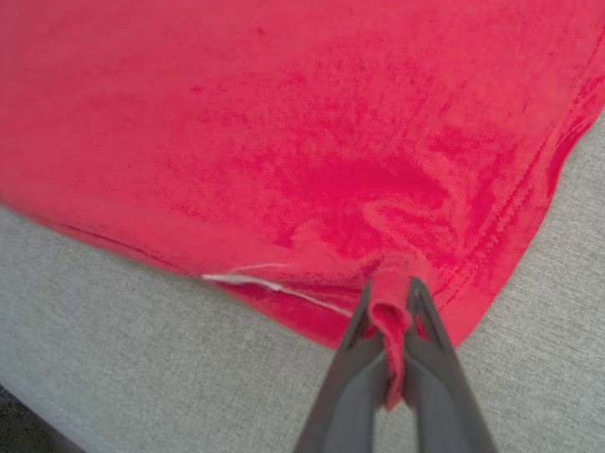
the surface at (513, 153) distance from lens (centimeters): 15
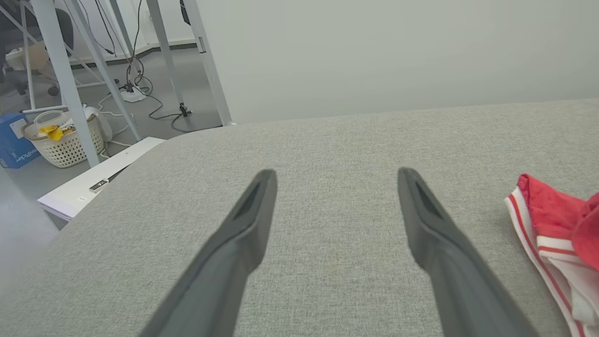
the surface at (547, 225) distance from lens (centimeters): 19
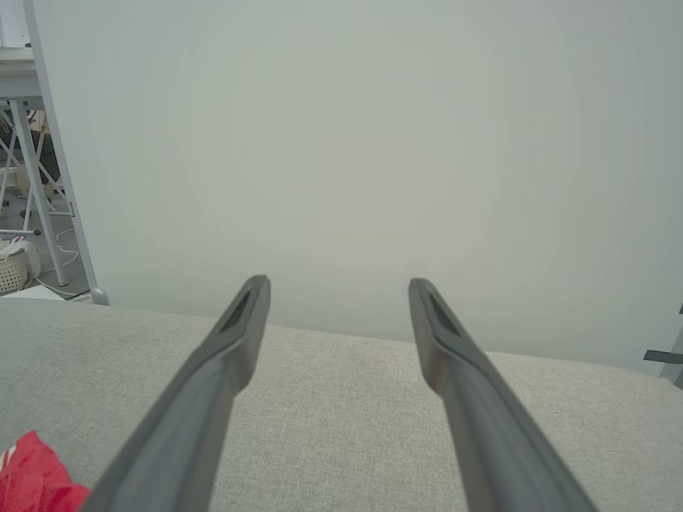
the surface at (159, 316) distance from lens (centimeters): 47
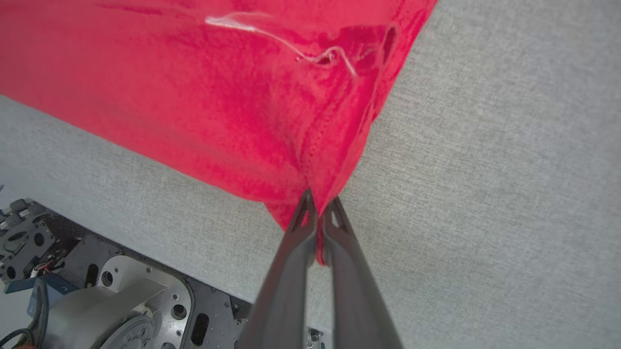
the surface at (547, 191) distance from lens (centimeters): 12
